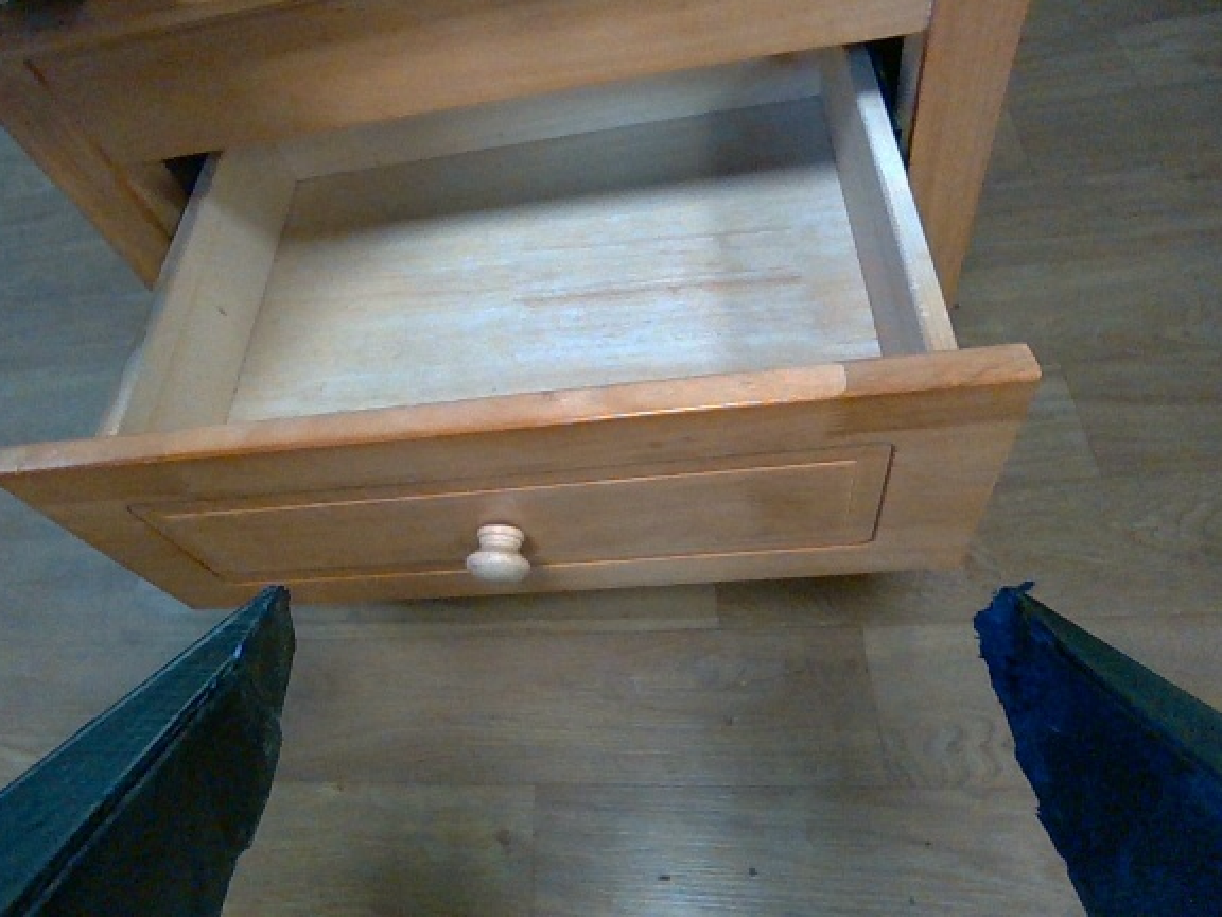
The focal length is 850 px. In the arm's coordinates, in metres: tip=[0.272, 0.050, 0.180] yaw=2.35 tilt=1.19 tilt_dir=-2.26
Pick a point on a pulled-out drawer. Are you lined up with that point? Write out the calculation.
Pulled-out drawer: at (508, 421)
Going straight down, the gripper lands: below the picture
Error right in the picture: about -0.051 m
Error up in the picture: about 0.119 m
Picture right, in the arm's axes = (cos(yaw), sin(yaw)) = (cos(2.35), sin(2.35)) = (-0.703, 0.711)
Picture up, in the arm's axes = (-sin(yaw), cos(yaw)) = (-0.711, -0.703)
Move = error right * picture right + error up * picture up = -0.051 * (-0.703, 0.711) + 0.119 * (-0.711, -0.703) = (-0.049, -0.120) m
Goal = tip + move = (0.272, 0.050) + (-0.049, -0.120) = (0.223, -0.070) m
Distance to move = sqrt((-0.049)^2 + (-0.120)^2) = 0.130 m
Lined up (within 0.02 m)? 0.130 >= 0.02, so no
